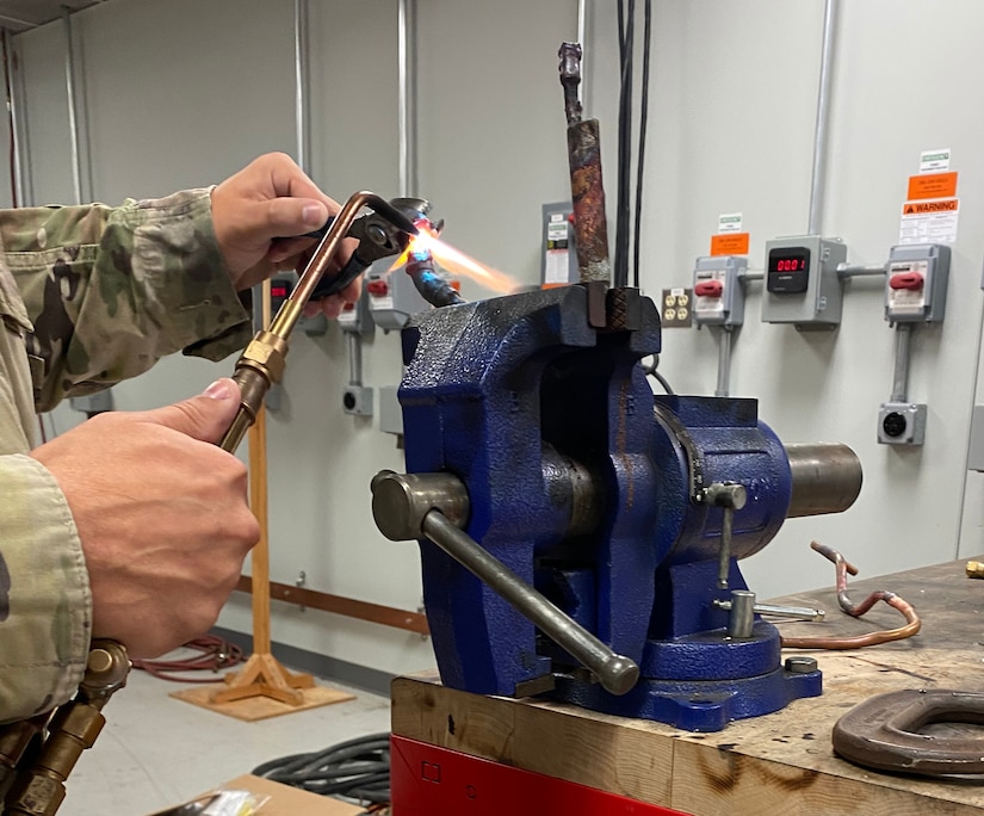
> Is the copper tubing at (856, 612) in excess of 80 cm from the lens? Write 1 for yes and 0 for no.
1
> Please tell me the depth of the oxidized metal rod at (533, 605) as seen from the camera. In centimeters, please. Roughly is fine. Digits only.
87
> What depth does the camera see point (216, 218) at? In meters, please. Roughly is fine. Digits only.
1.23
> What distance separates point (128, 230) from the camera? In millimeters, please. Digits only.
1234
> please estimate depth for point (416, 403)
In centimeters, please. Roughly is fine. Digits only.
96
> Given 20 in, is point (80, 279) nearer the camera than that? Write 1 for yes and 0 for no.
0
